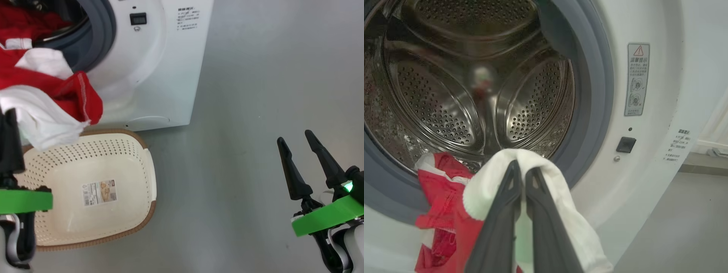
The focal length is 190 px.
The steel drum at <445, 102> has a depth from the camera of 39.9 cm.
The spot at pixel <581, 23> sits 16.3 cm from the camera.
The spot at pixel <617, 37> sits 18.1 cm from the camera.
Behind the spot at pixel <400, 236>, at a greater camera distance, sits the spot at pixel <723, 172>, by 106.0 cm.
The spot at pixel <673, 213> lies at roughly 89.2 cm from the camera.
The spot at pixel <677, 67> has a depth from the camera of 20.0 cm.
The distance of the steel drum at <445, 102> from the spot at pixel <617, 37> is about 37.1 cm.
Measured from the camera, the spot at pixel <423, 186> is 25.7 cm away.
